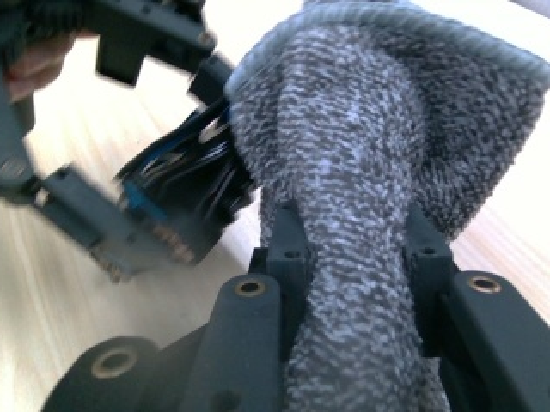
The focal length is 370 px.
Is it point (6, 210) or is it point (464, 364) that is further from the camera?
point (6, 210)

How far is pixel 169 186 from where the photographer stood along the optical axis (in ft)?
0.456

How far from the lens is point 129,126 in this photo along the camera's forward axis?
0.308 metres

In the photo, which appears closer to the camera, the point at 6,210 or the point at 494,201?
the point at 494,201

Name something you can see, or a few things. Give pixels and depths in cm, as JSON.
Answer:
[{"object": "grey sock", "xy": [377, 172], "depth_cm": 8.0}]

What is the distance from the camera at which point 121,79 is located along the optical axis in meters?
0.177

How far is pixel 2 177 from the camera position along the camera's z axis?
11.1cm

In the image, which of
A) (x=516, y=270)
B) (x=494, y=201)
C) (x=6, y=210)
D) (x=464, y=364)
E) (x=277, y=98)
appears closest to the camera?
(x=464, y=364)

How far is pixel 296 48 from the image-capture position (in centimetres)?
8.4

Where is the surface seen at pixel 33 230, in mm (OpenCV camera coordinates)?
(-153, 16, 253)

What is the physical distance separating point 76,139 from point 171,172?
8.00 inches

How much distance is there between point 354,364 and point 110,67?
0.162 m

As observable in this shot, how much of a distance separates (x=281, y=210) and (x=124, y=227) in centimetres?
5.5

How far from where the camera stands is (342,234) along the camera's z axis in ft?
0.246

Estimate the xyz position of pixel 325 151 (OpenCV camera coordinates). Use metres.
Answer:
(0.011, -0.012, 0.081)

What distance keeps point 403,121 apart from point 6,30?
13.1 centimetres

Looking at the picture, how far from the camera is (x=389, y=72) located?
0.083 metres

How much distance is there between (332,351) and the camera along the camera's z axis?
66mm
